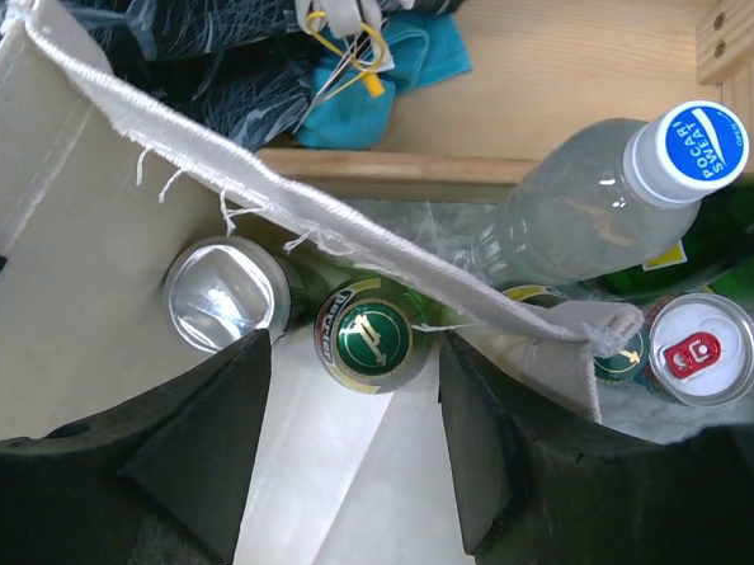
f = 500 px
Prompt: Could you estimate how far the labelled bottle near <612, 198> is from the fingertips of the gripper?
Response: Estimated at 113 mm.

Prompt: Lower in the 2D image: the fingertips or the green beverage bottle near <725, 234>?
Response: In the 2D image, the fingertips appear lower than the green beverage bottle near <725, 234>.

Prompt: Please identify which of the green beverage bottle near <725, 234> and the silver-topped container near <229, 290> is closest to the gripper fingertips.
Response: The closer one is the silver-topped container.

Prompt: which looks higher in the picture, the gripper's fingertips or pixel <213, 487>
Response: In the picture, the gripper's fingertips appear higher than pixel <213, 487>.

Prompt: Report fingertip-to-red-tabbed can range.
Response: About 173 mm from the red-tabbed can.

